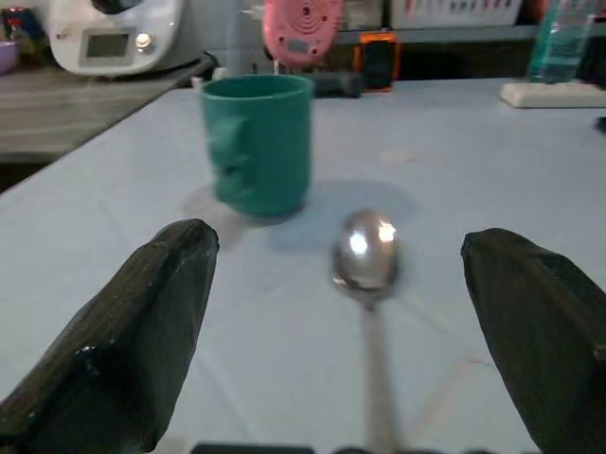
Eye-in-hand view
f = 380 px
Of the metal spoon located at 367,259 and point 299,422, the lower depth value goes to point 299,422.
Seen from the camera, point 285,390 lies at a depth of 15.9 cm.
When point 418,286 and point 353,95 are compared by camera distance, the farther is point 353,95.
In the real scene, the metal spoon located at 367,259 and point 418,286 are separated by 3.2 cm, point to point.
The range from the camera to point 497,242 is 8.7 cm.
The direct distance between point 285,390 and point 497,242 works out to 11.0 cm.
